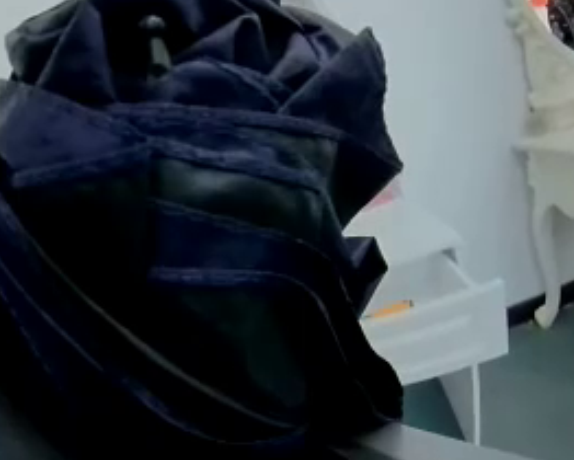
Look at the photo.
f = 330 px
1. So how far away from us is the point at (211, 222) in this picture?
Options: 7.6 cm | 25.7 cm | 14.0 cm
7.6 cm
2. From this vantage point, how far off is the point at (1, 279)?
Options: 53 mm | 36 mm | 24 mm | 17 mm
53 mm
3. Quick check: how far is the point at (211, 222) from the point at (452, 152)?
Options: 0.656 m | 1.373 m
1.373 m
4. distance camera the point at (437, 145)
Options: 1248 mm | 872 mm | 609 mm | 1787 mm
1248 mm
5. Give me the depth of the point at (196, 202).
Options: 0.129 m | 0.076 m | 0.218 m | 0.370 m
0.076 m
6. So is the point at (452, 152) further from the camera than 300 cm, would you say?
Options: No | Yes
No
